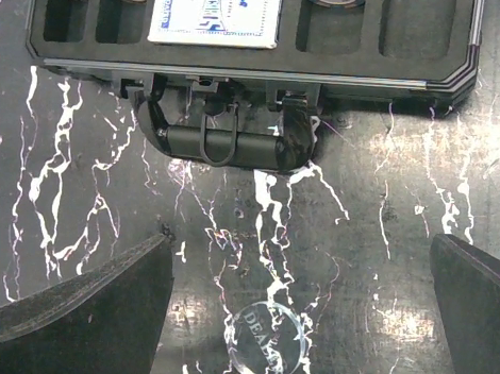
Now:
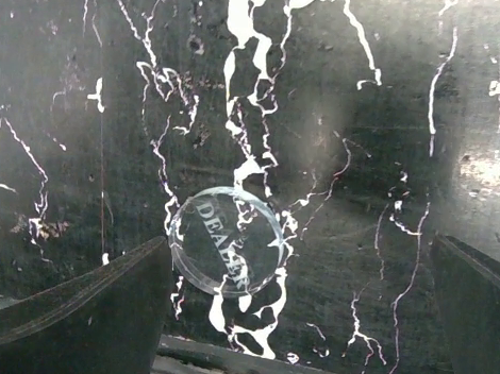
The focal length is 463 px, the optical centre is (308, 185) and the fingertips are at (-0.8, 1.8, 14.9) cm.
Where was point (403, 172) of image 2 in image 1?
[374, 273]
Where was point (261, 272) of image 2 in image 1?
[291, 362]
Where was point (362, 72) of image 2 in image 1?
[337, 214]
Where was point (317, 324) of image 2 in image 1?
out of view
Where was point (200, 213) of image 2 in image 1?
[246, 320]
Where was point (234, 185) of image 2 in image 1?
[268, 299]
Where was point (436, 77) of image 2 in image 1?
[381, 209]
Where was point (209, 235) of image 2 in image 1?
[253, 337]
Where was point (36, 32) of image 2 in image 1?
[148, 220]
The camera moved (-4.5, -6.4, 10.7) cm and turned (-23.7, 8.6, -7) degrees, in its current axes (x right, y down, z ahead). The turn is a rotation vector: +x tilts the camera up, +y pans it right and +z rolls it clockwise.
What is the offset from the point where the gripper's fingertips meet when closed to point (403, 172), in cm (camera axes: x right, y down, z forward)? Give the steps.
Match in image 1: (374, 273)
Lens distortion: small
With the camera's turn undone = (374, 273) rotated by (23.7, -8.6, 7) degrees = (304, 82)
Parallax in x = 304 − 403 = -99 px
Pixels from centre = 304 − 308 = -4 px
Depth = (focal length × move right − pixels from centre × move ahead) / parallax = (463 × (-4.5) − (-4) × 10.7) / (-99) = (-2083.5 − (-42.8)) / (-99) = -2040.7 / (-99) = 20.6 cm
Right of the camera = (x − centre x) × depth / focal length = (403 − 308) × 20.6 / 463 = 4.2 cm
Down from the camera = (y − centre y) × depth / focal length = (172 − 185) × 20.6 / 463 = -0.6 cm
From the fingertips = (right, down, depth) − fingertips = (4.2, -0.6, 20.6) − (-0.8, 1.8, 14.9) = (5.0, -2.4, 5.7) cm
Between the fingers? no
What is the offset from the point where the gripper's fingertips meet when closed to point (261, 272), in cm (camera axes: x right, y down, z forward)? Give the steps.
Match in image 1: (291, 362)
Lens distortion: small
With the camera's turn undone = (291, 362) rotated by (23.7, -8.6, 7) degrees = (214, 157)
Parallax in y = 157 − 272 = -115 px
Pixels from centre = 157 − 185 = -28 px
Depth = (focal length × move down − pixels from centre × move ahead) / parallax = (463 × (-6.4) − (-28) × 10.7) / (-115) = (-2963.2 − (-299.6)) / (-115) = -2663.6 / (-115) = 23.2 cm
Right of the camera = (x − centre x) × depth / focal length = (261 − 308) × 23.2 / 463 = -2.4 cm
Down from the camera = (y − centre y) × depth / focal length = (272 − 185) × 23.2 / 463 = 4.4 cm
From the fingertips = (right, down, depth) − fingertips = (-2.4, 4.4, 23.2) − (-0.8, 1.8, 14.9) = (-1.6, 2.6, 8.3) cm
Between the fingers? no
